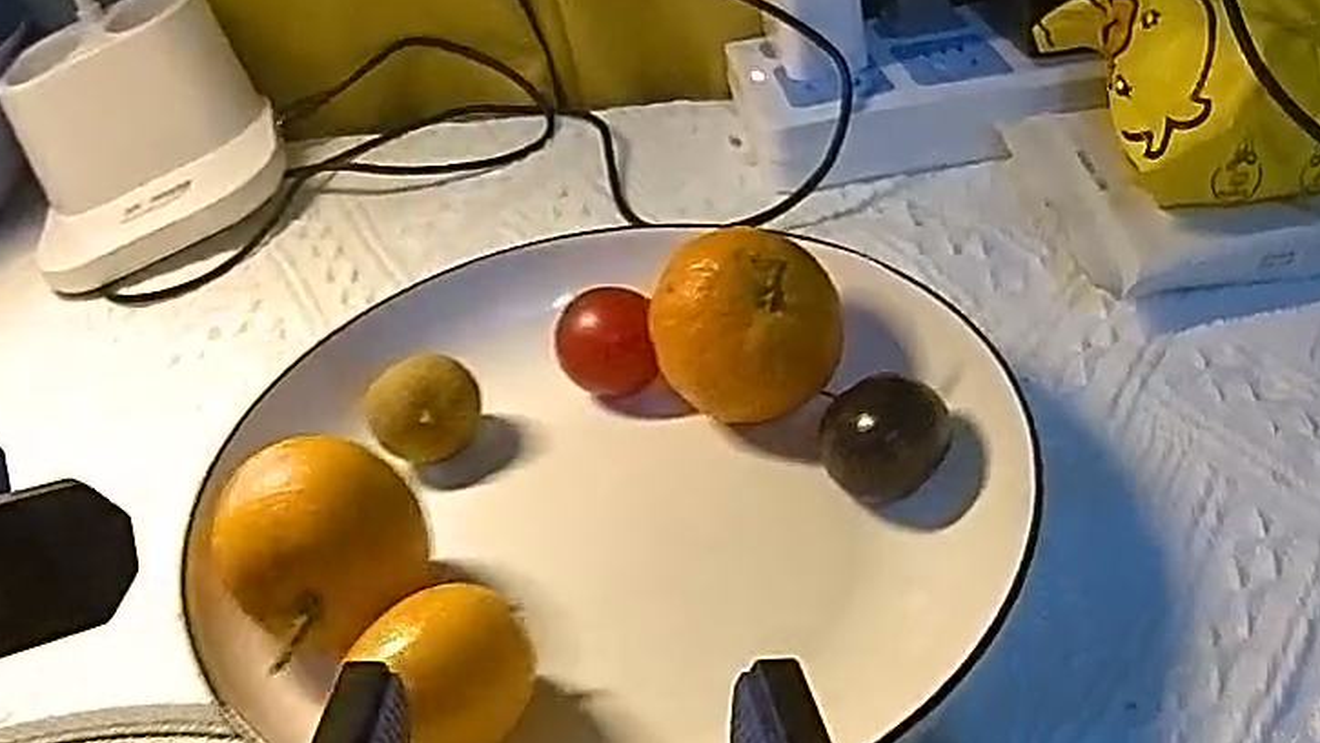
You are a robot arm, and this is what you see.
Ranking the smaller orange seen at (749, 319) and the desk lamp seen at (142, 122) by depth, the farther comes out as the desk lamp.
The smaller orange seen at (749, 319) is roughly 4.3 centimetres across.
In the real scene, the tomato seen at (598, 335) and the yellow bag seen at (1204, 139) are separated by 16.6 centimetres, point to point.
